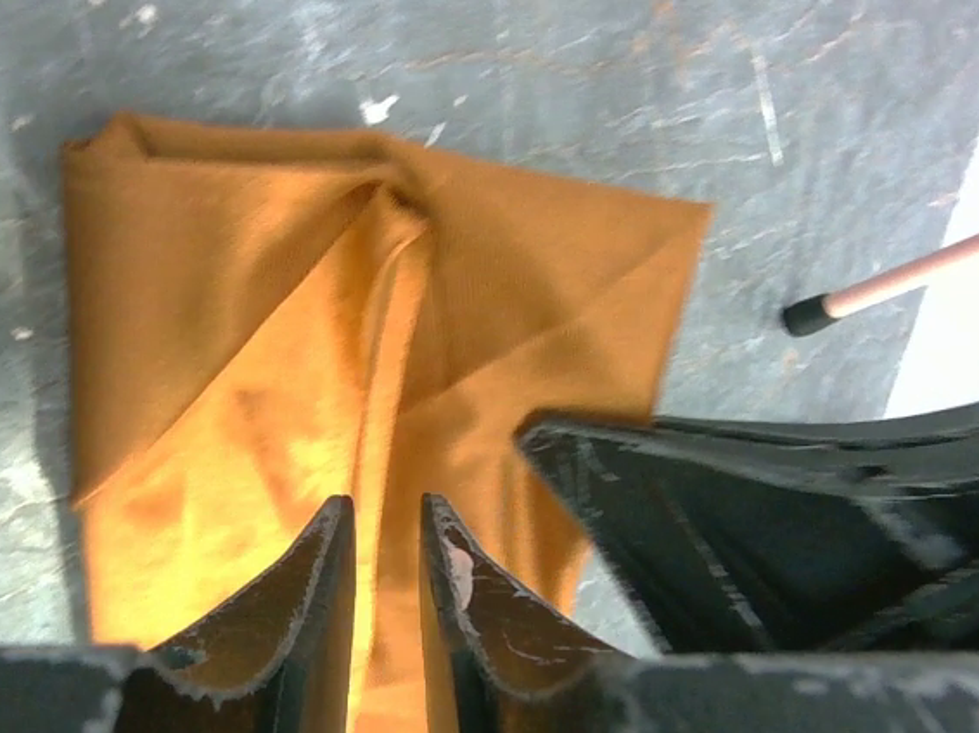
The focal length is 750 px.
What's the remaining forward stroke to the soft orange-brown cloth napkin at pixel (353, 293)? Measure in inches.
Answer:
2.7
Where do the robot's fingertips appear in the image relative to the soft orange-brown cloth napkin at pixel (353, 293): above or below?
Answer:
Below.
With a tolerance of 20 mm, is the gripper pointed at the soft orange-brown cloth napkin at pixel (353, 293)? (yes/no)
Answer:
Yes.
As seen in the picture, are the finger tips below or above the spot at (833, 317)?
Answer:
Below.
